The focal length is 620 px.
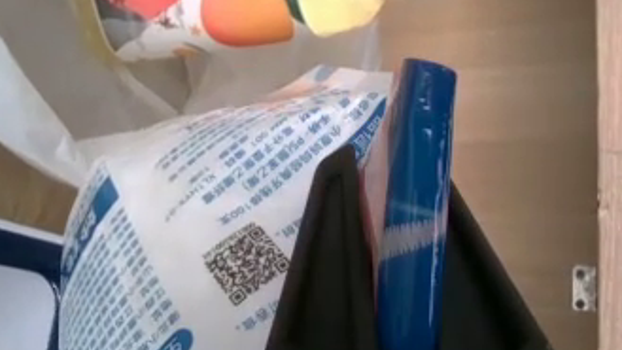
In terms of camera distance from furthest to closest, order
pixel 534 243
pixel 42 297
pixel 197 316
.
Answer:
pixel 534 243 > pixel 42 297 > pixel 197 316

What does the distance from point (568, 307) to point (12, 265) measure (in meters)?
0.346

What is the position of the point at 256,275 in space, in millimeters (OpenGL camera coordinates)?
(-10, -18, -112)

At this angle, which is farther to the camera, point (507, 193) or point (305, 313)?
point (507, 193)

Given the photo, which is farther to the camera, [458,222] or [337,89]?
[337,89]

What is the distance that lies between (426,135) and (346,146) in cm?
3.1

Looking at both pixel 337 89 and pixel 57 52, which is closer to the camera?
pixel 337 89

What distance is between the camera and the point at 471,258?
0.307 ft

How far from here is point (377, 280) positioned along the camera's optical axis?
8.4 cm

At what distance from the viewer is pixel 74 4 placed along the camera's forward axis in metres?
0.304

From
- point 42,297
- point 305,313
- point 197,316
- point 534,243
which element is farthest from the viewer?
point 534,243

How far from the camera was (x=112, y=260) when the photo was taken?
0.425 ft

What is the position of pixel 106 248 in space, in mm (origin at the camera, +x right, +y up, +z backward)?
(-43, -16, -132)

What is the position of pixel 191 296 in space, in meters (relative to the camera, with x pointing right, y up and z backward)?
(-0.022, -0.022, -0.114)

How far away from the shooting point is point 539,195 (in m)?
0.454

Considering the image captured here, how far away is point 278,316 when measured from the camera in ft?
0.275

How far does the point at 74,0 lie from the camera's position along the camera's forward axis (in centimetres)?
30.4

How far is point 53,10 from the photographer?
294mm

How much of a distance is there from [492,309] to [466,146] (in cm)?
42.2

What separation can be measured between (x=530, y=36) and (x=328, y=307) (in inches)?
18.45

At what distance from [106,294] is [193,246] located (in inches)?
0.86

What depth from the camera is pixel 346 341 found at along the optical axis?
0.080m

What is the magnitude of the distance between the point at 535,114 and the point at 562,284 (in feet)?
0.438
